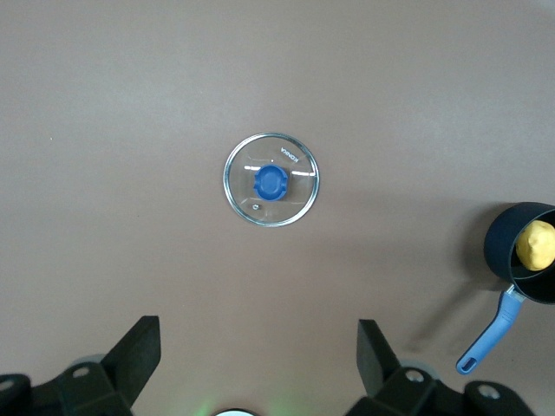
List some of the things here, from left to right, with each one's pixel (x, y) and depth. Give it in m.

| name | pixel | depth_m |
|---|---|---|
| glass pot lid | [271, 179] | 0.563 |
| yellow potato | [535, 247] | 0.569 |

